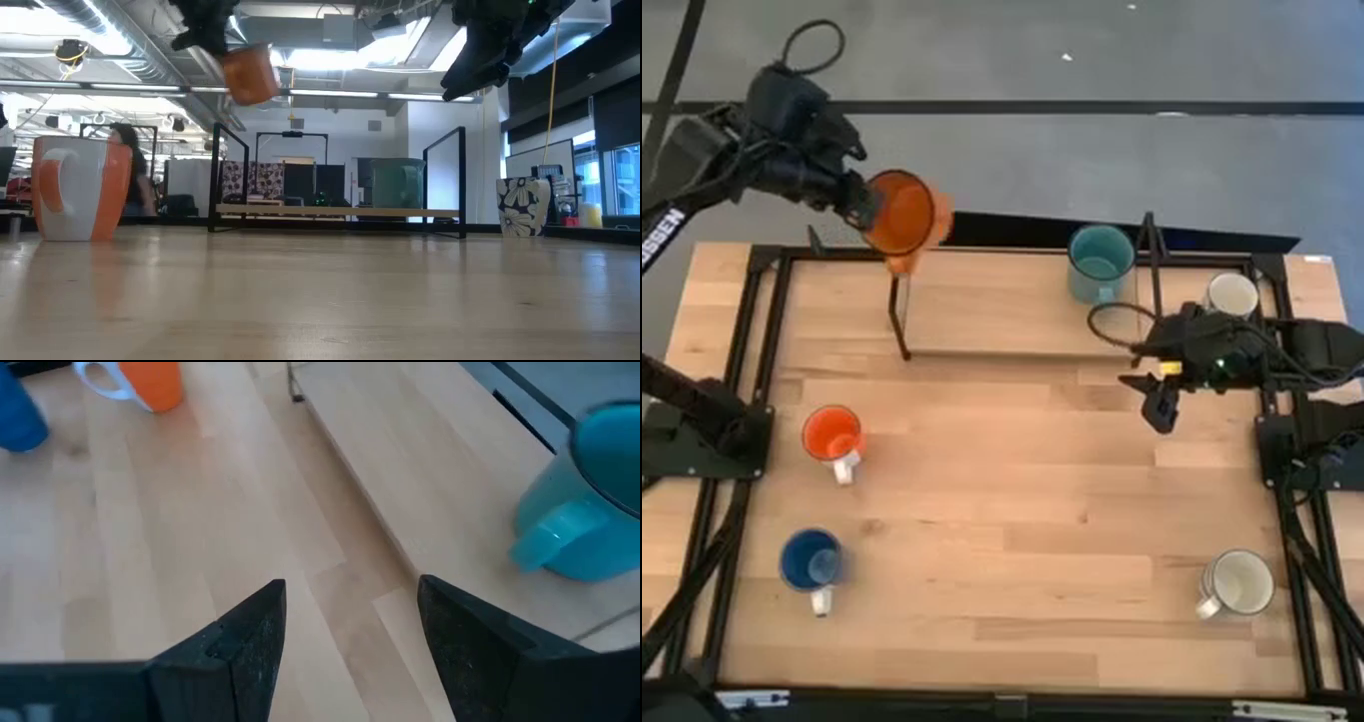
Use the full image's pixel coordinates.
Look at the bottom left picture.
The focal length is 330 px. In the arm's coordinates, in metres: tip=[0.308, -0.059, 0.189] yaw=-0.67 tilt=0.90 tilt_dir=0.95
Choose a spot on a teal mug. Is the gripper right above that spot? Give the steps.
Teal mug: at (590, 497)
Going straight down, the gripper lands at: (346, 682)
Error right in the picture ≈ 0.160 m
Error up in the picture ≈ 0.091 m
Picture right, in the arm's axes = (cos(yaw), sin(yaw)) = (cos(-0.67), sin(-0.67)) = (0.784, -0.621)
Picture up, in the arm's axes = (-sin(yaw), cos(yaw)) = (0.621, 0.784)
Move = error right × picture right + error up × picture up = 0.160 × (0.784, -0.621) + 0.091 × (0.621, 0.784) = (0.182, -0.028) m
New position = tip + move = (0.308, -0.059) + (0.182, -0.028) = (0.490, -0.087) m
Distance to move = √(0.182² + (-0.028)²) = 0.184 m
Lined up (within 0.02 m)? 0.184 ≥ 0.02, so no
